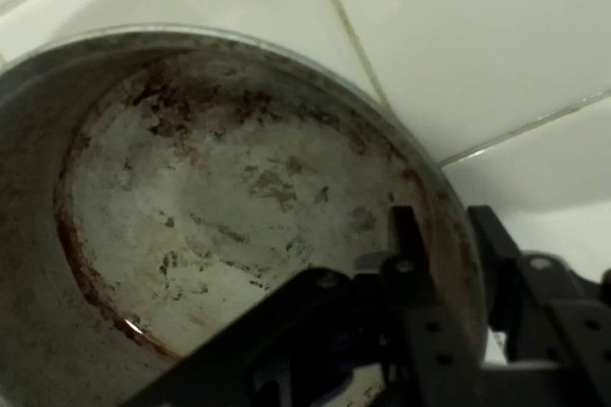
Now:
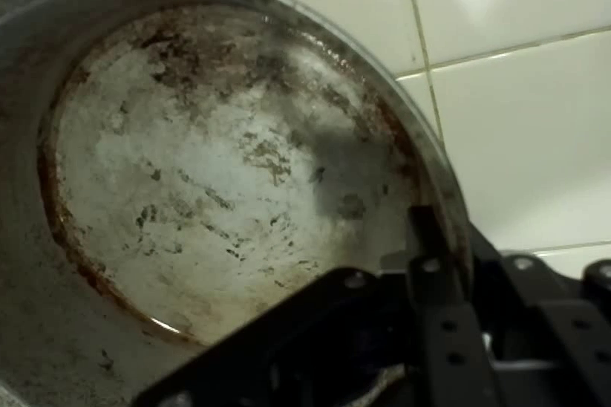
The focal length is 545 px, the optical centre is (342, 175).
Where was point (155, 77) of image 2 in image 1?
moved
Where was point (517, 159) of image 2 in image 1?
[573, 261]
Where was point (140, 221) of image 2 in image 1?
moved
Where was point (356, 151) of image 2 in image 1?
moved
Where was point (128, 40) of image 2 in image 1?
moved
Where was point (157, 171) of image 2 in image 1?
moved
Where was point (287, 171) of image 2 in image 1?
moved
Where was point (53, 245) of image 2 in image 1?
moved
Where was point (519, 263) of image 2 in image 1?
on the gripper
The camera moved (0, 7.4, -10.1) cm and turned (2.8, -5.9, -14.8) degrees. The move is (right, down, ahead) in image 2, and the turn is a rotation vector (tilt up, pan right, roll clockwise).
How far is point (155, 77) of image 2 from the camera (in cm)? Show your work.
Match in image 1: it moved, so can't triangulate
Estimated depth ≈ 17.8 cm
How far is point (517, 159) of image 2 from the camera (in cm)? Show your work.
Match in image 1: (573, 261)
Lens distortion: small
Without the rotation = (573, 261) rotated by (-2.8, 5.9, 14.8) degrees = (609, 361)
Shift in y = 361 - 159 = 202 px
Pixels from centre = 361 - 175 = 186 px
Depth = (focal length * move down - pixels from centre * move ahead) / shift = (545 * 7.4 - 186 * (-10.1)) / 202 = (4033 - (-1878.6)) / 202 = 5911.6 / 202 = 29.3 cm
